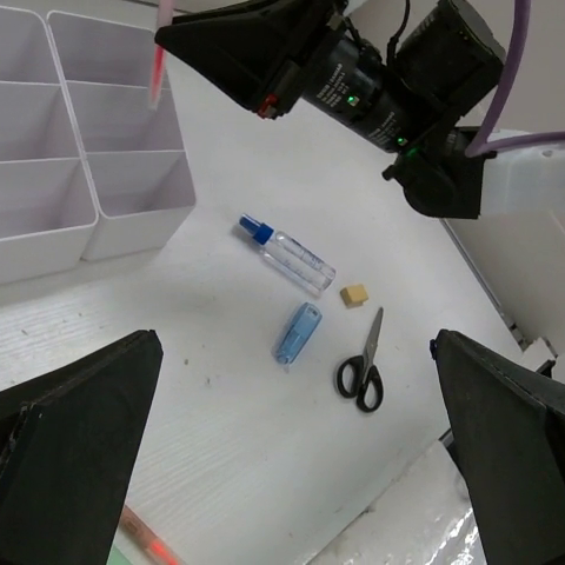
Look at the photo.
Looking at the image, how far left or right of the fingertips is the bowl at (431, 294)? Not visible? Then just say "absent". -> absent
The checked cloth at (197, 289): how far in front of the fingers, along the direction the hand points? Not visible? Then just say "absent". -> absent
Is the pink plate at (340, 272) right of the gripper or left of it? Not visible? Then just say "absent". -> absent
